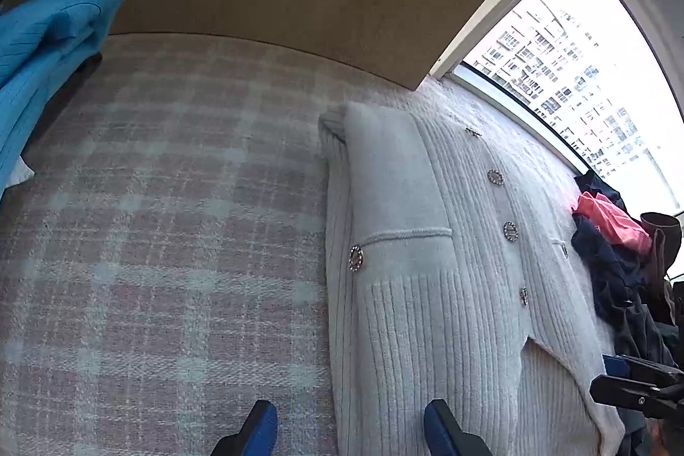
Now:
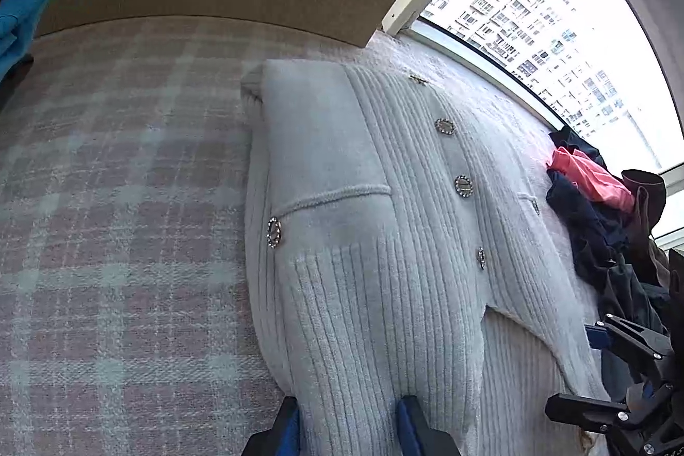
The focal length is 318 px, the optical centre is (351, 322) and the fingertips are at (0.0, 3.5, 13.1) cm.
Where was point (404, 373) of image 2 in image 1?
[462, 389]
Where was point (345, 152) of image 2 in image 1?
[416, 196]
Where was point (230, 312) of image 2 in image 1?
[311, 327]
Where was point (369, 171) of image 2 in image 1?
[434, 214]
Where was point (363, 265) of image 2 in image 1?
[429, 292]
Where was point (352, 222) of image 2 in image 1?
[420, 257]
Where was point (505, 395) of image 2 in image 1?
[534, 417]
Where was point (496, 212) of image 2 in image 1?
[534, 255]
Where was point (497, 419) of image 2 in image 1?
[527, 438]
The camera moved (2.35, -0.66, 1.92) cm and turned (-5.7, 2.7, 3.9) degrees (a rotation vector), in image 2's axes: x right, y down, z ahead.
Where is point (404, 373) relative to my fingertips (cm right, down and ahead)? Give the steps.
Same point in image 1: (462, 389)
Lens distortion: too large to triangulate
Estimated depth ≈ 11.5 cm
Right of the camera = (x - centre x) * depth / focal length = (404 - 351) * 11.5 / 318 = 1.9 cm
Down from the camera = (y - centre y) * depth / focal length = (373 - 322) * 11.5 / 318 = 1.8 cm
Offset = (right, down, depth) - fingertips = (1.9, 1.8, 11.5) - (0.0, 3.5, 13.1) = (1.9, -1.7, -1.6) cm
Would the fingertips close on that exact spot? no
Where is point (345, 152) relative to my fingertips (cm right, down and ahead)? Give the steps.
Same point in image 1: (416, 196)
Lens distortion: too large to triangulate
Estimated depth ≈ 11.8 cm
Right of the camera ≈ -0.2 cm
Down from the camera ≈ -7.0 cm
Offset = (right, down, depth) - fingertips = (-0.2, -7.0, 11.8) - (0.0, 3.5, 13.1) = (-0.2, -10.5, -1.3) cm
Would the fingertips close on that exact spot? no
